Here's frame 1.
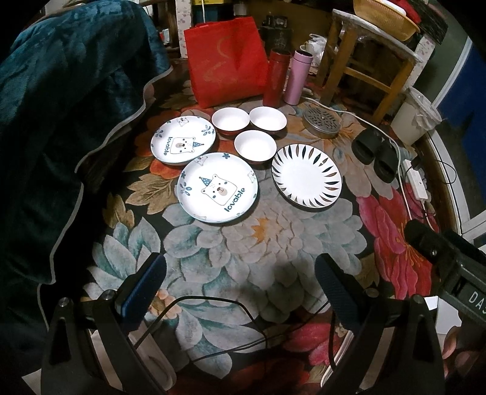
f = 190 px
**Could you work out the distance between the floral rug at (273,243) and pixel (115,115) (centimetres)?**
48.9 cm.

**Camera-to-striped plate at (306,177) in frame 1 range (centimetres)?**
49.0 cm.

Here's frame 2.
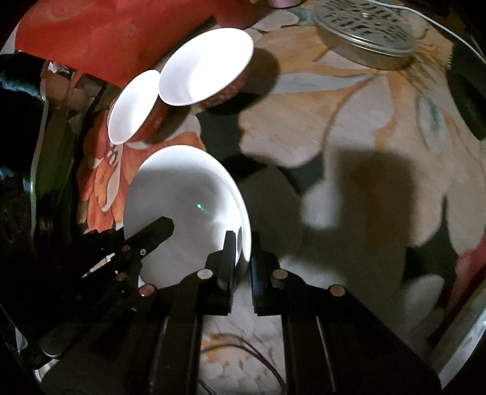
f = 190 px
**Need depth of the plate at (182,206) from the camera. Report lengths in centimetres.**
15.1 cm.

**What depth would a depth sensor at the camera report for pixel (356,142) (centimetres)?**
14.2 cm.

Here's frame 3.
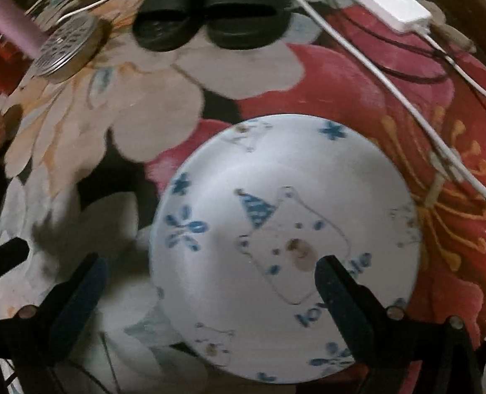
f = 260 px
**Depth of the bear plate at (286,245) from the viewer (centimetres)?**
18.6 cm.

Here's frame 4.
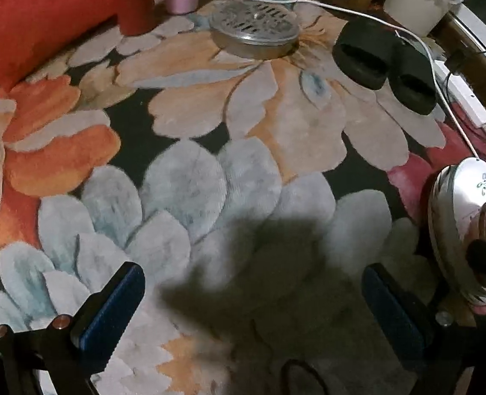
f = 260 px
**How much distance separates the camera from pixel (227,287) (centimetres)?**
21.9 cm.

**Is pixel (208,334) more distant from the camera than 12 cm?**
Yes.

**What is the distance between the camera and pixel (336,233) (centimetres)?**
25.1 cm.

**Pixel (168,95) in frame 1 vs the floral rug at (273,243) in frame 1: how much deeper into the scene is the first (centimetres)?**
21.5 cm.

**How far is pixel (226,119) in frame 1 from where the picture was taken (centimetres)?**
53.8 cm.

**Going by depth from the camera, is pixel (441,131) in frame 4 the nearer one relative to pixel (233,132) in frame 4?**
No.

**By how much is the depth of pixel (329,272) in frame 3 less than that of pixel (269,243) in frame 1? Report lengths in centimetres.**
31.0 cm.

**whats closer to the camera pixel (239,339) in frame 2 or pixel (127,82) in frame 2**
Pixel (239,339) in frame 2.

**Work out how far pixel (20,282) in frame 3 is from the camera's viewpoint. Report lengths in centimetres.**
22.4 cm.

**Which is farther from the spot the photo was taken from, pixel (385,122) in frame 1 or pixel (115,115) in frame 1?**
Pixel (385,122) in frame 1.

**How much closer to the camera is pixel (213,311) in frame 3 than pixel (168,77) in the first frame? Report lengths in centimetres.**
52.6 cm.

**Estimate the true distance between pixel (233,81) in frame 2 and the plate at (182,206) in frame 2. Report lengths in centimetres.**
11.6 cm.

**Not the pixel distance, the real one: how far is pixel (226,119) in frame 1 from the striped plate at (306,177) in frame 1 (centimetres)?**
29.5 cm.

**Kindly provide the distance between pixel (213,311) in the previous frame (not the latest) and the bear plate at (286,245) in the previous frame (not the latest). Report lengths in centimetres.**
7.2 cm.

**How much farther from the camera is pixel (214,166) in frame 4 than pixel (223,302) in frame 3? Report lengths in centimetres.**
8.5 cm.

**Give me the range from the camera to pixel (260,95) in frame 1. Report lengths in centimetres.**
64.5 cm.

